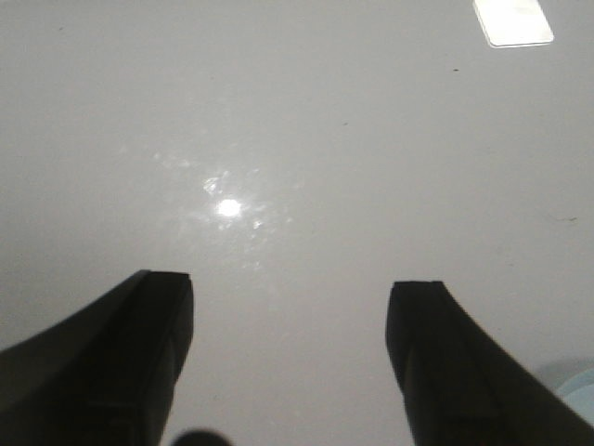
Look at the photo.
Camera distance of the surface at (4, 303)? 430 millimetres
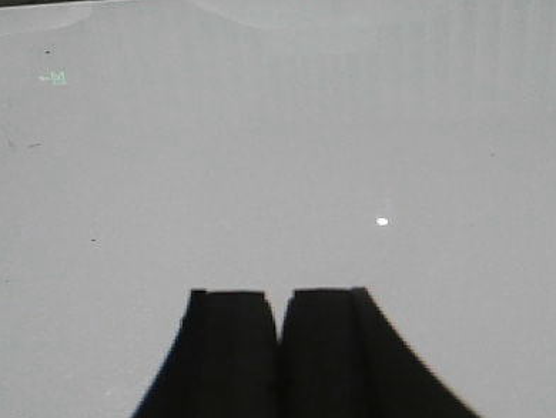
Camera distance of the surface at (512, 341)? 342 millimetres
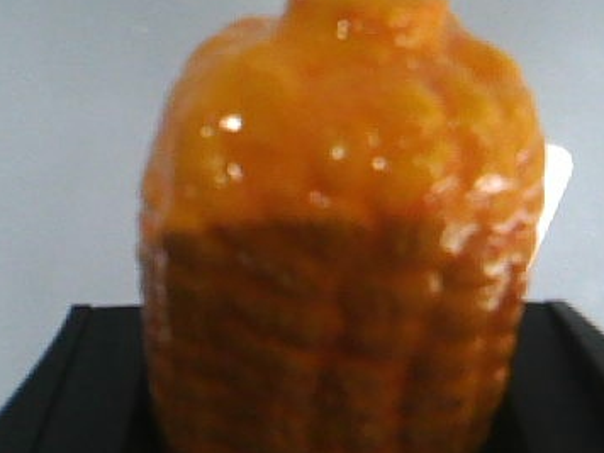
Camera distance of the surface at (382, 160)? 78 millimetres
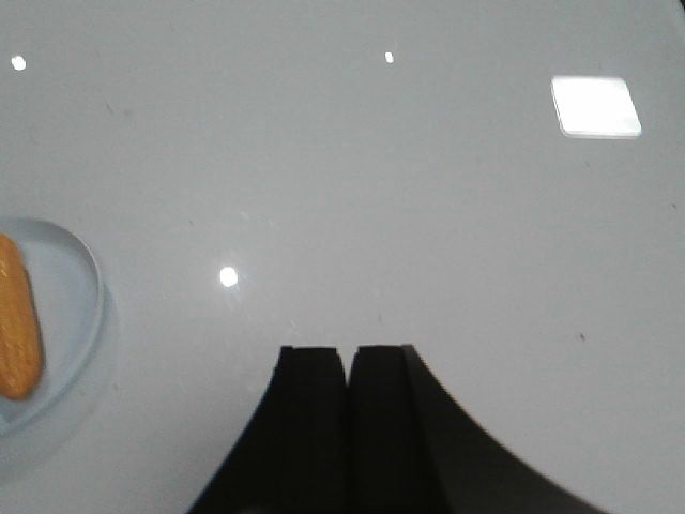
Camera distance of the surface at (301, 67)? 577 millimetres
